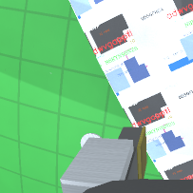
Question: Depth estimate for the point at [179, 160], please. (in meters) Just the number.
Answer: 0.197

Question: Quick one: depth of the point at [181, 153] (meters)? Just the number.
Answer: 0.195

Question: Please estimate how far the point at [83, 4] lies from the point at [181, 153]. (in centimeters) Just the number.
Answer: 13.1

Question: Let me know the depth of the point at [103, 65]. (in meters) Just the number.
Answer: 0.187

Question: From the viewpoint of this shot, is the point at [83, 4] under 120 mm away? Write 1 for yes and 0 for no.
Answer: 0

